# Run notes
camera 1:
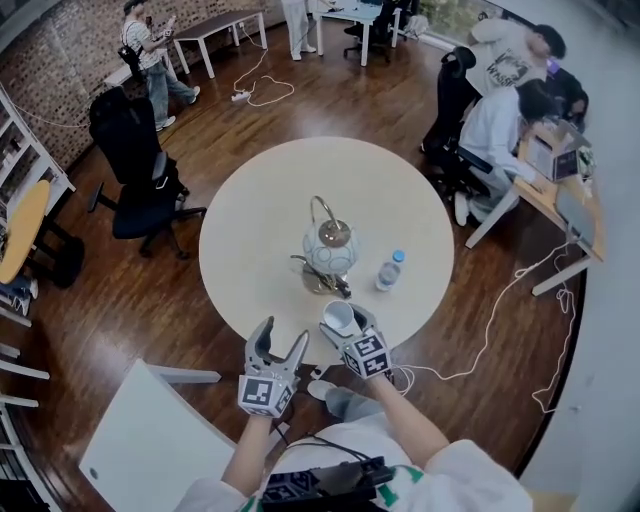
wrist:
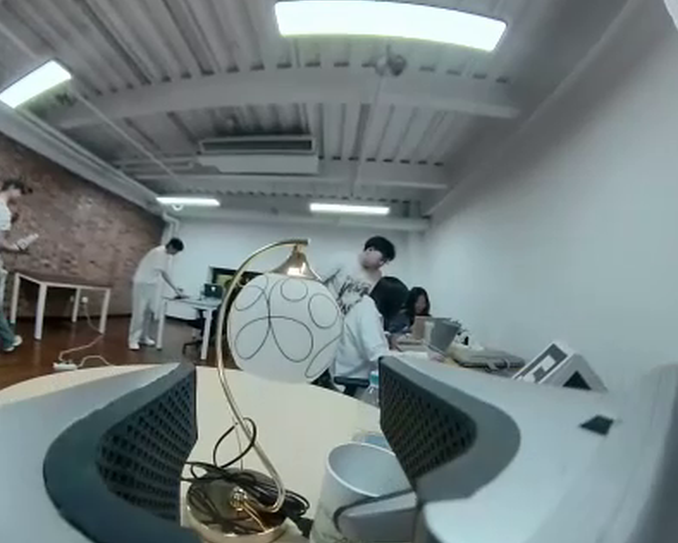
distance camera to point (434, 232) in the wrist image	4.66 m
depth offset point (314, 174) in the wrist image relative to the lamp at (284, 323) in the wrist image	3.44 m
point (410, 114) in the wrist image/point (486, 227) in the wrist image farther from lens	point (486, 227) in the wrist image
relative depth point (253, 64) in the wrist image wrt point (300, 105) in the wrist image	-0.61 m
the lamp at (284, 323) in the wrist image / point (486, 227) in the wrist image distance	3.44 m
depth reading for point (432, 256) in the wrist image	4.74 m
